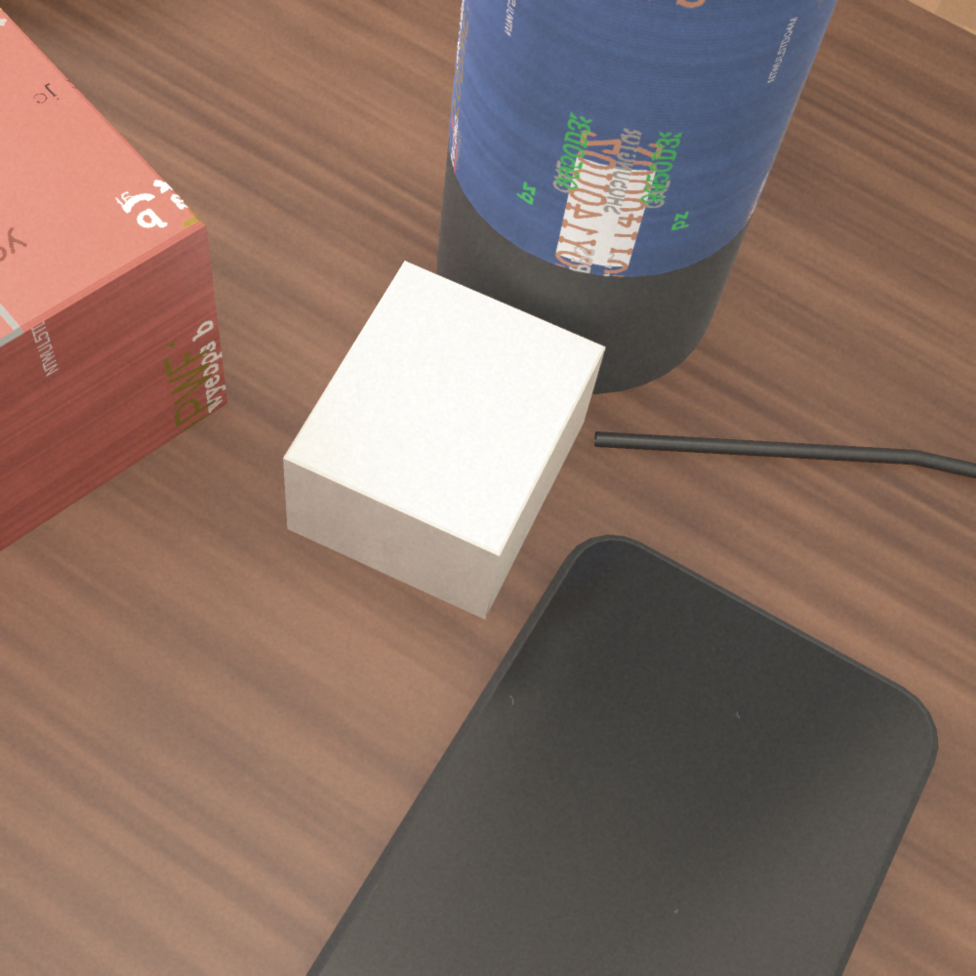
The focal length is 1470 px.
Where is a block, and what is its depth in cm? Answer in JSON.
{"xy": [440, 437], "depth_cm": 25.8}
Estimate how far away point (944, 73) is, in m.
0.352
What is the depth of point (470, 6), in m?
0.238
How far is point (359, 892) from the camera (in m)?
0.241
